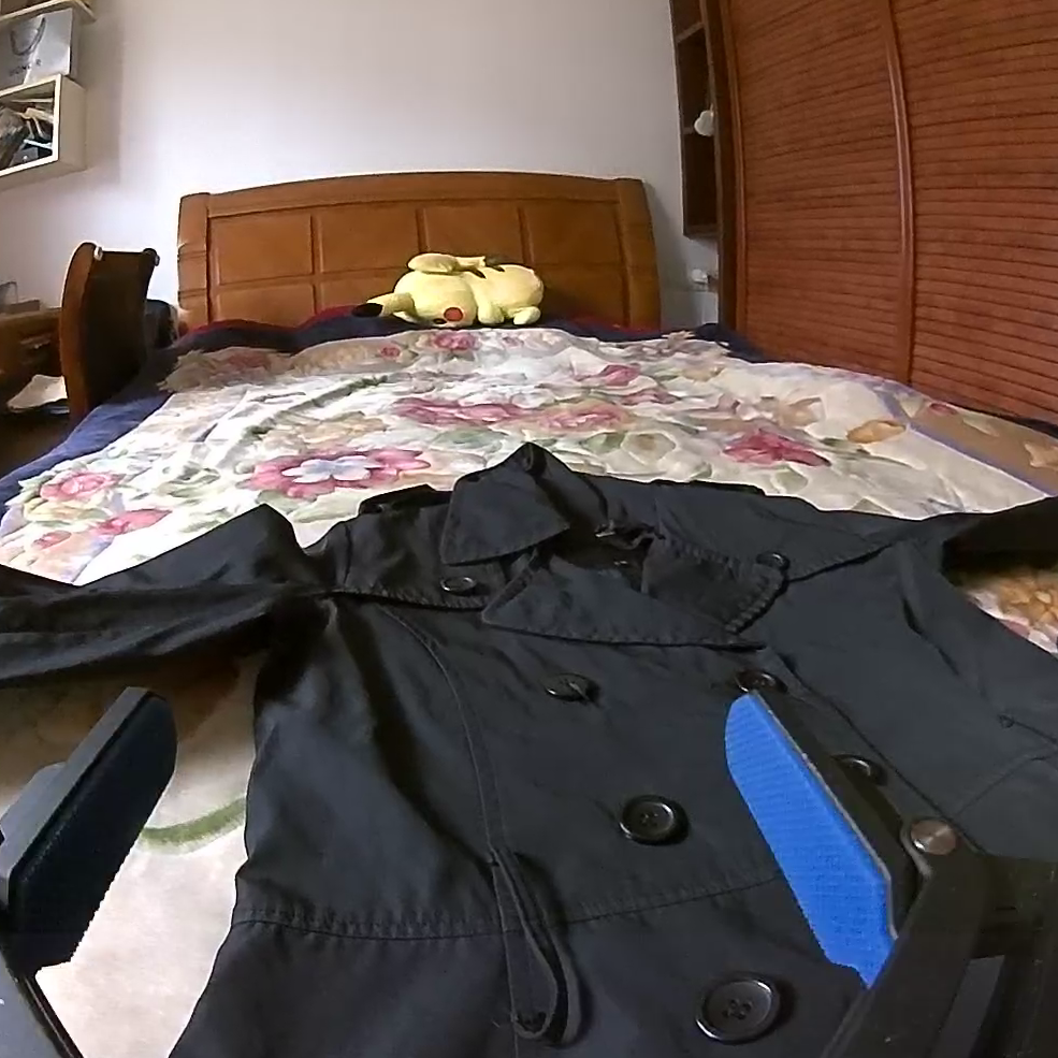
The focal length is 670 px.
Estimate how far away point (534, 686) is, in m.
0.32
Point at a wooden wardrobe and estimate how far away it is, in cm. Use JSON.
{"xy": [903, 34], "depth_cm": 77.2}
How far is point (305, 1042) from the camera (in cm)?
13.7
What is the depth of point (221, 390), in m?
1.30
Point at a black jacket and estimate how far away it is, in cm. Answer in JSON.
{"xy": [504, 883], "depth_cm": 20.2}
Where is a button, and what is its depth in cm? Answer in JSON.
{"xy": [742, 1004], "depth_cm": 13.7}
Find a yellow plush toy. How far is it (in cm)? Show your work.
Pixel: (450, 292)
Edges: (396, 286), (541, 297)
Size in pixels = √((541 - 396)² + (297 - 286)²) = 145 px
Actual size ≈ 38.1 cm
Depth = focal length × actual size / size in pixels = 670 × 38.1 / 145 = 176.0 cm
